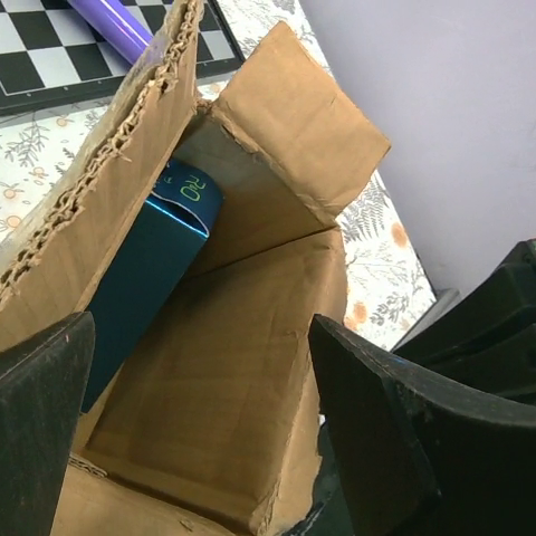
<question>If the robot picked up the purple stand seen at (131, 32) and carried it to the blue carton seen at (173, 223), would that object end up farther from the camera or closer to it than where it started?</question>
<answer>closer</answer>
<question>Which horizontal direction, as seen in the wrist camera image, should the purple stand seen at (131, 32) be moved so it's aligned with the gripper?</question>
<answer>right</answer>
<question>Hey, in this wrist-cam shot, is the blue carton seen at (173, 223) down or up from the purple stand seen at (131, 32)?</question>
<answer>down</answer>
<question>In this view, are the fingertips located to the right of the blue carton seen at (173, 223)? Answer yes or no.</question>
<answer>yes</answer>
